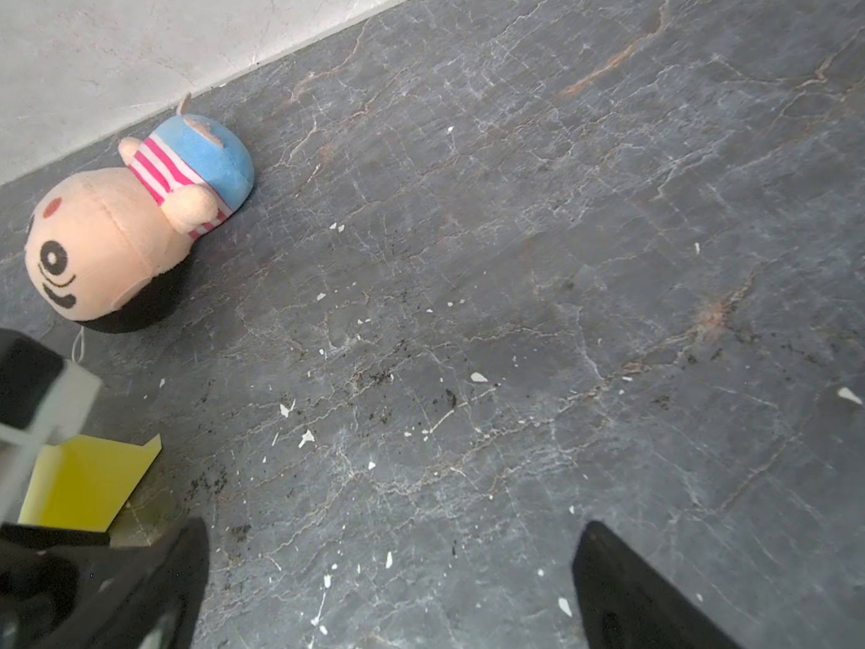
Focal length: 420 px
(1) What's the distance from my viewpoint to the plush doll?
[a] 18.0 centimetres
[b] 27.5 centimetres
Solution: b
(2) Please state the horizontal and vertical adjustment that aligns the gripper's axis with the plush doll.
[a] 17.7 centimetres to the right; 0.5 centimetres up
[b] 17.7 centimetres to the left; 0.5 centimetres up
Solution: b
